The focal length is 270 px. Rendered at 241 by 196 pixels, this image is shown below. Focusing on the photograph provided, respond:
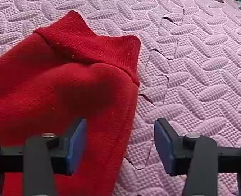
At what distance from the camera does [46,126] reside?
176 millimetres

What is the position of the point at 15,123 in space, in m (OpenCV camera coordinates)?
(-0.071, 0.019, 0.173)

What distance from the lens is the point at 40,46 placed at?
200 mm

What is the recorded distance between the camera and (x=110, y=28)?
261 millimetres

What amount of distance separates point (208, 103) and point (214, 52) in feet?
0.23

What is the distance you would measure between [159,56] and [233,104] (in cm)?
8.3

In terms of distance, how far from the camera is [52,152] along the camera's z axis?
0.09 metres

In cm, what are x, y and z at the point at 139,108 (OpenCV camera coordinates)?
(1.5, 0.8, 21.1)

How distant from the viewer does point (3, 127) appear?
17.1cm

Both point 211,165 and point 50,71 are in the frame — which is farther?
point 50,71

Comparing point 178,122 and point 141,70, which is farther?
point 141,70

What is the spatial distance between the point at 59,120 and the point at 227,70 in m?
0.17

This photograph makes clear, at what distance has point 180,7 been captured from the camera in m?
0.30

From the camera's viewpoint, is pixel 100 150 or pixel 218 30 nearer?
pixel 100 150

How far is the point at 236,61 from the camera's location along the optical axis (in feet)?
0.85

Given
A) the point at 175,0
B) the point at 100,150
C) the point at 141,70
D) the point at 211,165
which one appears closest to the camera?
the point at 211,165

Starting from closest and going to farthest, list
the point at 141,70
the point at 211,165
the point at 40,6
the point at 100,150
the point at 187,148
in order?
the point at 211,165 < the point at 187,148 < the point at 100,150 < the point at 141,70 < the point at 40,6

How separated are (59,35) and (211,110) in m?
0.14

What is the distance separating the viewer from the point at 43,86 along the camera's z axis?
0.19 m

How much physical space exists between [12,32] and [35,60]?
6.7 centimetres

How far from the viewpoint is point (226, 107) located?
0.727 feet

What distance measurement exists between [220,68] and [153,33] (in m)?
0.08

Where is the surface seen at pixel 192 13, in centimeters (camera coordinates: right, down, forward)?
(8.6, -9.9, 29.9)
